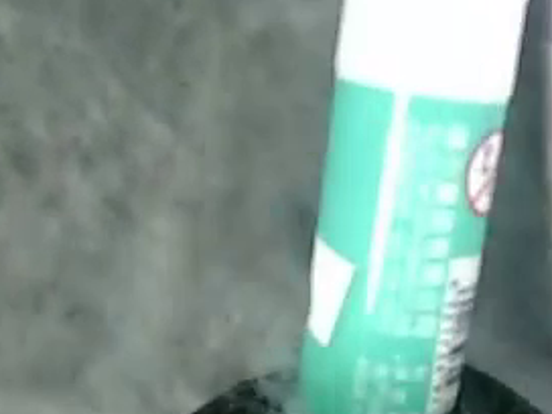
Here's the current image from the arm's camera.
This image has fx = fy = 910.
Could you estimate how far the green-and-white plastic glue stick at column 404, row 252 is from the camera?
10.4 centimeters
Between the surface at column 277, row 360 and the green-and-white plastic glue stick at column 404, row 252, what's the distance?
3.9 centimeters
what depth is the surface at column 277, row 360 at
13.6 centimeters
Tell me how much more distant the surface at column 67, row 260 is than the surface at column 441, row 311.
3.0 centimeters
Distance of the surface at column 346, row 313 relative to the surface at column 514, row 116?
3.8 centimeters
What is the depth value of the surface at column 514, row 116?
12.3 centimeters
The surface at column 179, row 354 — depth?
13.7 centimeters
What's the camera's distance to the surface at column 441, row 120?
9.9 centimeters
